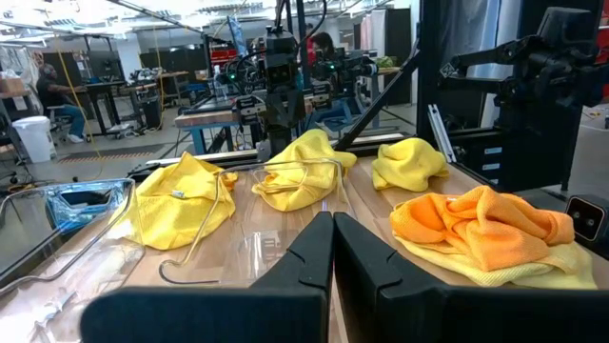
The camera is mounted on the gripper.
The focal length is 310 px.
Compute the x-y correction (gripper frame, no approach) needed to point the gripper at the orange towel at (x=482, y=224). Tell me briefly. The gripper should go 17.6 cm right and 10.5 cm down.
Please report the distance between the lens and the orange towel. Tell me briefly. 32.4 cm.
